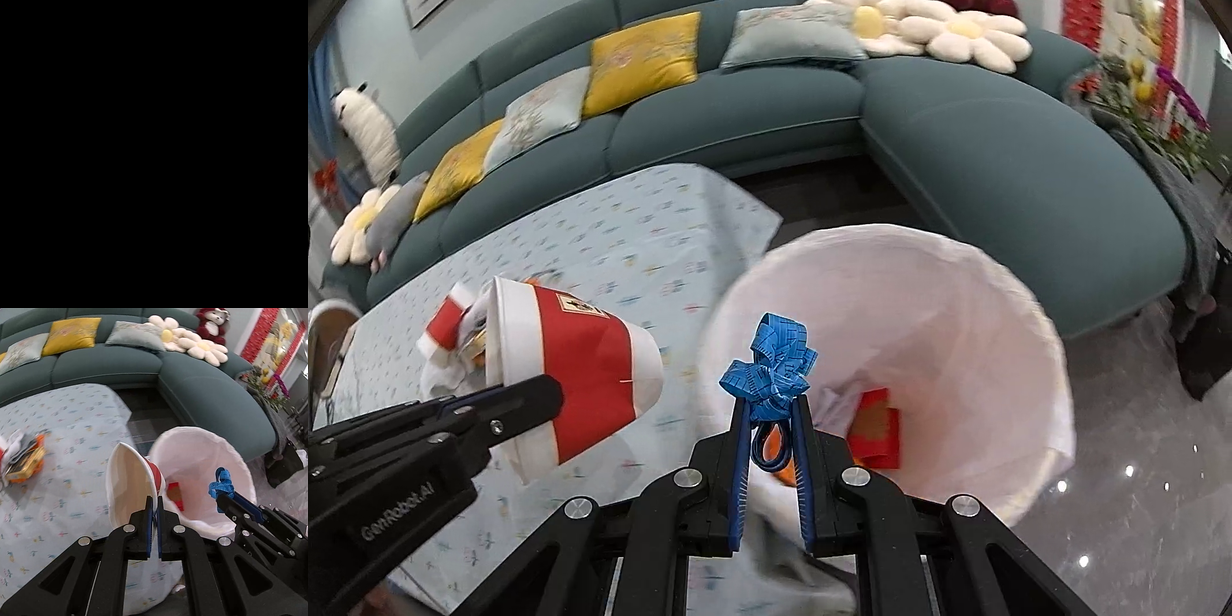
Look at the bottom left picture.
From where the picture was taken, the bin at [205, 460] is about 39.2 cm away.
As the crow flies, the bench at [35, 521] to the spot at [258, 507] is 31.5 cm.
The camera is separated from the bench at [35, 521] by 16.5 cm.
